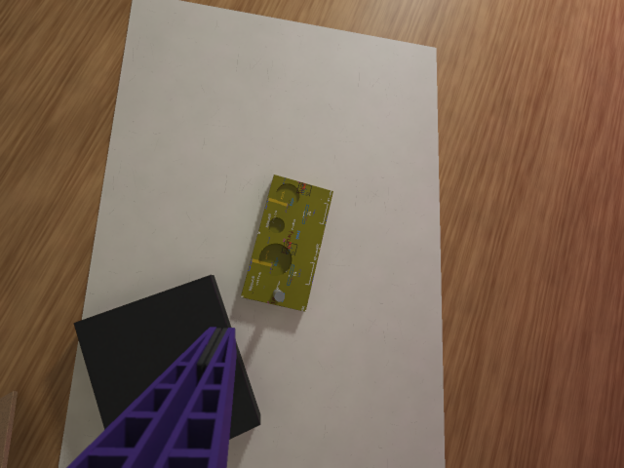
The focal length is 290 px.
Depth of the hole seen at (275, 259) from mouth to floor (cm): 1.0
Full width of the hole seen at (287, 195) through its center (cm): 3.0
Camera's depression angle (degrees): 77
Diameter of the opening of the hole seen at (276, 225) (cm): 2.0
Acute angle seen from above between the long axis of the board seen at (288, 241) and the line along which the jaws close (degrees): 78
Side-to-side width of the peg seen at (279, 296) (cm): 1.0
